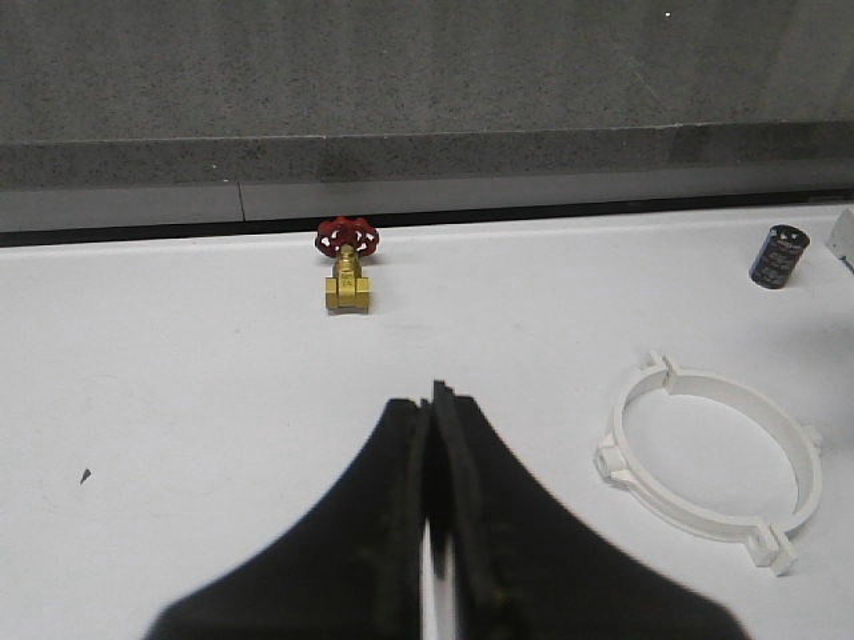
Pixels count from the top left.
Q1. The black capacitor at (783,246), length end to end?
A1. 5.3 cm

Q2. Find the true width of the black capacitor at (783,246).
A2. 2.7 cm

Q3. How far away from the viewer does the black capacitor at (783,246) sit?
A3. 51.6 cm

